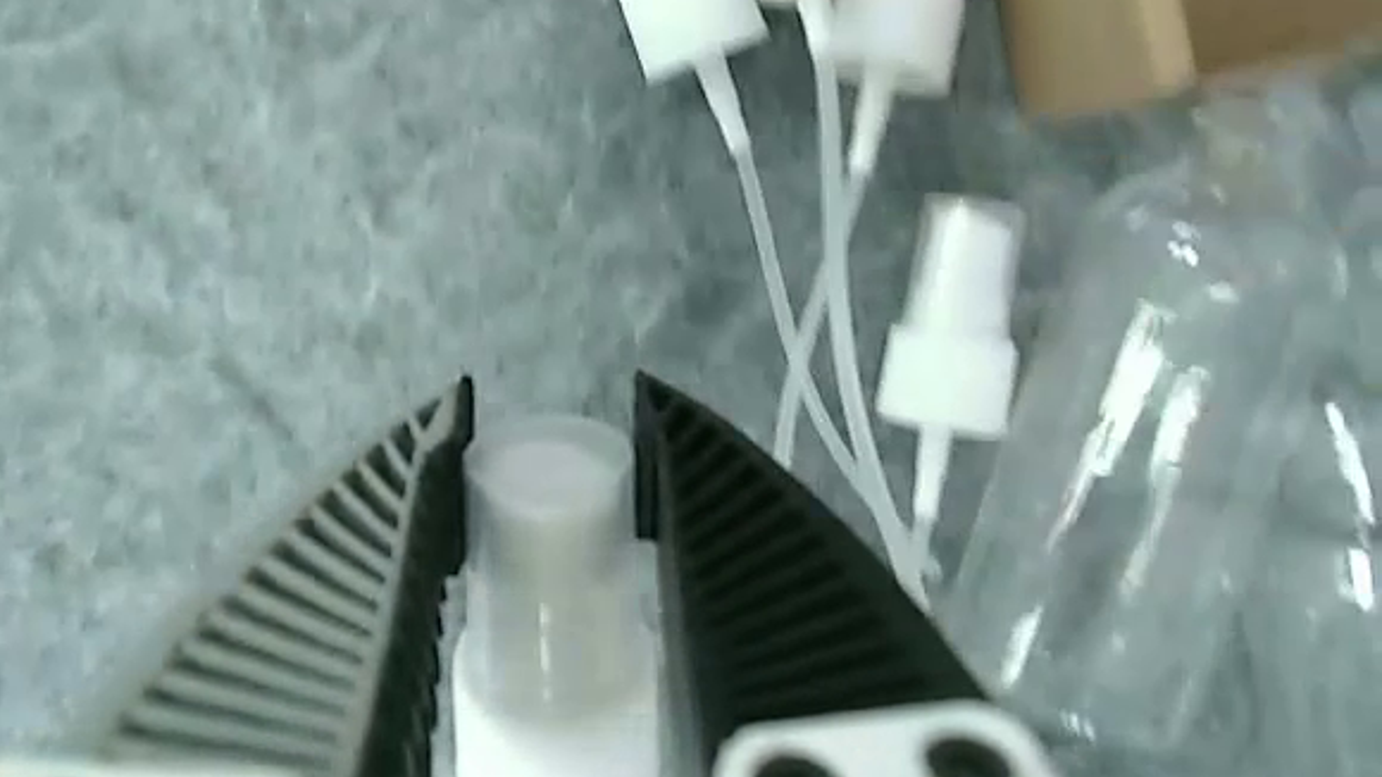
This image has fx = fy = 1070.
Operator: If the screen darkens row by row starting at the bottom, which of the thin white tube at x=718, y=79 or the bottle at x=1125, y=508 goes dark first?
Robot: the bottle
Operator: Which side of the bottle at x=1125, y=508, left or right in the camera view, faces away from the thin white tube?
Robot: right
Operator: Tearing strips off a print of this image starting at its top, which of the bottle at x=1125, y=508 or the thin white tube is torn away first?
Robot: the thin white tube
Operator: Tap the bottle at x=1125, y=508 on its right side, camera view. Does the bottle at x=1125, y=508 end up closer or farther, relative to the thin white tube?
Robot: closer
